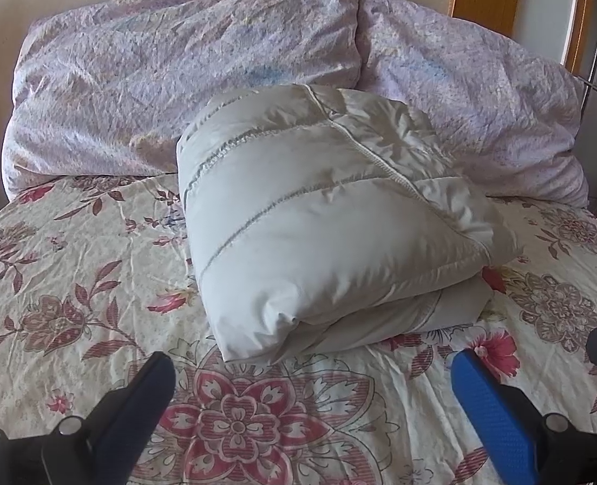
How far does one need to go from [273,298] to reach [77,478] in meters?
0.15

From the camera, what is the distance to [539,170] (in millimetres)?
501

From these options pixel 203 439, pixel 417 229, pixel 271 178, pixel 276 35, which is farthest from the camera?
pixel 276 35

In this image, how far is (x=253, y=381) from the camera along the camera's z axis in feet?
0.74

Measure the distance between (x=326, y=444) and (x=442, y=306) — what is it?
0.488 ft

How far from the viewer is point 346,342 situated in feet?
0.78

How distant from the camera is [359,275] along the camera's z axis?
7.70 inches

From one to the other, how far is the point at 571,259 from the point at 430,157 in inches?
12.67

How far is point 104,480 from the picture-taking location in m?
0.05

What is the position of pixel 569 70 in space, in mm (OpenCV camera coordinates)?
(686, -463, 552)

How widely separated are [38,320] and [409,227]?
339 millimetres

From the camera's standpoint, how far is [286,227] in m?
0.22

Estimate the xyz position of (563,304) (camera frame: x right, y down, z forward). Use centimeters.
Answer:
(32.8, 7.2, 30.9)

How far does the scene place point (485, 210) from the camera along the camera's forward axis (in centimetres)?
27.6

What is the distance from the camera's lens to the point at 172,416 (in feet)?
0.64

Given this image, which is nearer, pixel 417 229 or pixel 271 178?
pixel 417 229

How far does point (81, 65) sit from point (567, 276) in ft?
2.66

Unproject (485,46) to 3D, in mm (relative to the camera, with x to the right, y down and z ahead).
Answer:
(330, -363, 455)

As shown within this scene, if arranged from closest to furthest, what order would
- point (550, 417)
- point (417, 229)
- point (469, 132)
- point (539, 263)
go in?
point (550, 417)
point (417, 229)
point (539, 263)
point (469, 132)

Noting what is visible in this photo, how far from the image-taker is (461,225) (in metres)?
0.26

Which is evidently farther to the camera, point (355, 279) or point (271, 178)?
point (271, 178)

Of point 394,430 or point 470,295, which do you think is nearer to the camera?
point 394,430

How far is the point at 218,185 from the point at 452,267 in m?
0.19
